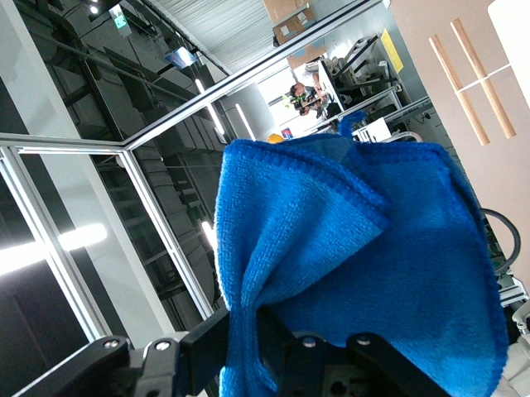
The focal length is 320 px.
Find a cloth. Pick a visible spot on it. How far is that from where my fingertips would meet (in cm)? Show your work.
Where the fingertips would meet: pixel (245, 316), depth ≈ 16.4 cm
Cloth: pixel (355, 273), depth ≈ 13.6 cm
Forward = object depth − fingertip depth = 13.6 − 16.4 = -2.8 cm
Right of the fingertips ≈ 4.8 cm
Down from the fingertips ≈ -2.8 cm
Total distance = √(forward² + right² + down²) = √((-2.8)² + 4.8² + (-2.8)²) = 6.2 cm
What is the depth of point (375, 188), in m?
0.136
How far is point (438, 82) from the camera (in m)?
1.011
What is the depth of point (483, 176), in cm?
100.6
